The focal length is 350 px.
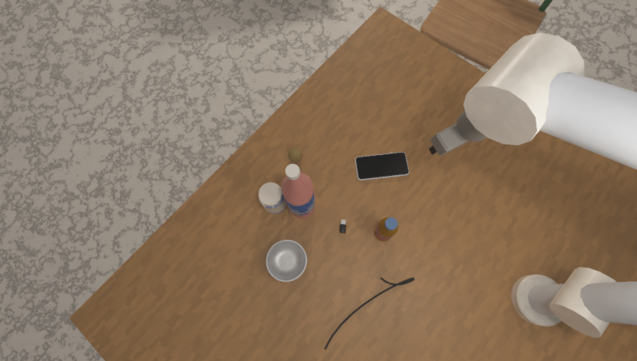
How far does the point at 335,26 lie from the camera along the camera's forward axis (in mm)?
2122

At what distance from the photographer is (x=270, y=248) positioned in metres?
0.937

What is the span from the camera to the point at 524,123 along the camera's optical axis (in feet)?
1.344

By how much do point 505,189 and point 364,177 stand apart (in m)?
0.410

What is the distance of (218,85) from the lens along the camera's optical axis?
201.1 centimetres

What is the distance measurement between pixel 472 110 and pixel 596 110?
0.129 metres

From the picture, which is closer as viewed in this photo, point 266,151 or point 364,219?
point 364,219

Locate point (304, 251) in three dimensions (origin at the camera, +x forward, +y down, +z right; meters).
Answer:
(0.932, 0.192, -0.038)

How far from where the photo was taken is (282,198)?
0.928 m

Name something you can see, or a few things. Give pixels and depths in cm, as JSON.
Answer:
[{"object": "bottle", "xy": [386, 229], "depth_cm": 85.9}, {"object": "jar", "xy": [272, 198], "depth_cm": 91.1}, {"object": "phone", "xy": [381, 166], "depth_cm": 102.8}]

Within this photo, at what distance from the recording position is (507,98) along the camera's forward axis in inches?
15.77

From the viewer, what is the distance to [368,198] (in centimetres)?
100.7

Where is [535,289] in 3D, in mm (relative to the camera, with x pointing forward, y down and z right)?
(861, 273, 542)

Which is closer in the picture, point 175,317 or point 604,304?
point 604,304

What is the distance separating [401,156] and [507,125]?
0.606 metres

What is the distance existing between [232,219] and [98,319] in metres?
0.434

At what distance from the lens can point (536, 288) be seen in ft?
2.838

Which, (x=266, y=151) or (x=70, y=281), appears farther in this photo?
(x=70, y=281)
